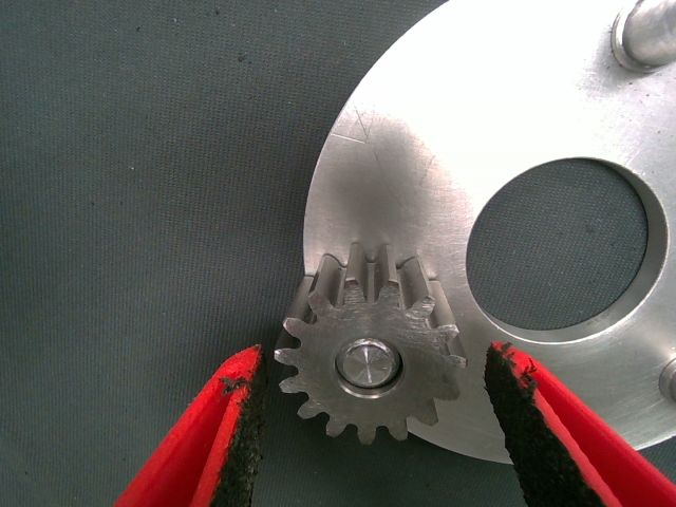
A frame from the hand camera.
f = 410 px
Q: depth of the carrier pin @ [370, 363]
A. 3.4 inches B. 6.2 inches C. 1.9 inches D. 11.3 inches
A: A. 3.4 inches
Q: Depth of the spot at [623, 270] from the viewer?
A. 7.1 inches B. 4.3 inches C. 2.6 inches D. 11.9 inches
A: B. 4.3 inches
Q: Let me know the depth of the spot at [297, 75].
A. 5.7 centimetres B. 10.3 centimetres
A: B. 10.3 centimetres
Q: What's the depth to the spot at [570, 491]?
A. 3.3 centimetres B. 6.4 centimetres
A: B. 6.4 centimetres
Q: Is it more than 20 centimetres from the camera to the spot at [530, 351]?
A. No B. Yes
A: A. No
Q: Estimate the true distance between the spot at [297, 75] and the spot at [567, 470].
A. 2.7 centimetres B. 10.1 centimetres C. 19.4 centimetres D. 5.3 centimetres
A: B. 10.1 centimetres
